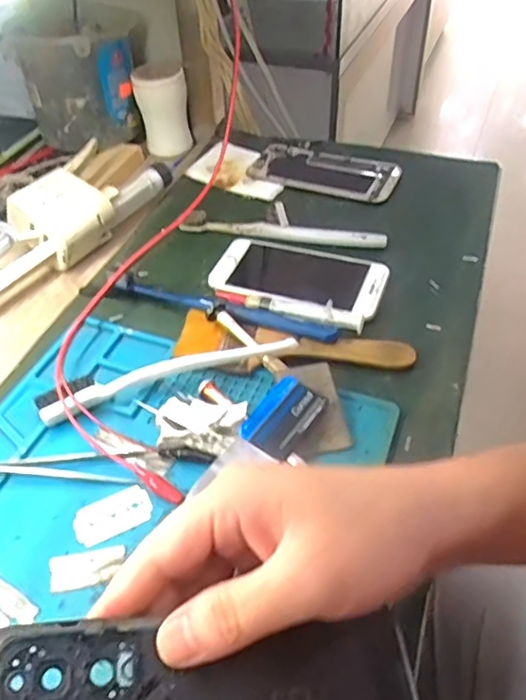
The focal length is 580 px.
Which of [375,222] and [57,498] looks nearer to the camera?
[57,498]

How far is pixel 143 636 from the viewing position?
21.6 centimetres

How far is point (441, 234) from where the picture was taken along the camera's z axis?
520 mm

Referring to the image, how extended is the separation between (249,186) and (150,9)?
0.207m

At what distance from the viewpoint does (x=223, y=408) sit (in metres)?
0.369

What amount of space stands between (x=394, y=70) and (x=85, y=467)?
2.275 meters

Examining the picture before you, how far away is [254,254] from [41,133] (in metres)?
0.304

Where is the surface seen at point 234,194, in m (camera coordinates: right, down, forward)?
(-0.028, -0.153, 0.567)

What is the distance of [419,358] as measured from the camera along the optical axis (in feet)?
1.328

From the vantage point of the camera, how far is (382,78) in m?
2.219

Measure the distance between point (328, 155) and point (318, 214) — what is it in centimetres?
11.4

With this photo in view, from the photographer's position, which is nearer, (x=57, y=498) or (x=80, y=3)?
(x=57, y=498)

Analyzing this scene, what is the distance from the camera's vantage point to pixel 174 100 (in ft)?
1.977

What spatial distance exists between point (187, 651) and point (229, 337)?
0.234 m

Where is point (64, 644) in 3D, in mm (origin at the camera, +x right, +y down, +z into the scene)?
(-71, 105, 208)

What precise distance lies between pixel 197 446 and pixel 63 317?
0.180m

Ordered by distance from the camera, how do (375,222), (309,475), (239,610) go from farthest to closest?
1. (375,222)
2. (309,475)
3. (239,610)

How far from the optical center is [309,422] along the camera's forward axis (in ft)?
1.175

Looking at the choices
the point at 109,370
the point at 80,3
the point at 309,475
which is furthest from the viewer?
the point at 80,3

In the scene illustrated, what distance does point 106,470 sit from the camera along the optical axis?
34.7cm

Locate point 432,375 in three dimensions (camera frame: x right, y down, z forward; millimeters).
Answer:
(113, 17, 389)

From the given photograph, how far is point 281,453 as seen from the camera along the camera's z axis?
0.344 metres

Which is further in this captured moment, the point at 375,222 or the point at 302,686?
the point at 375,222
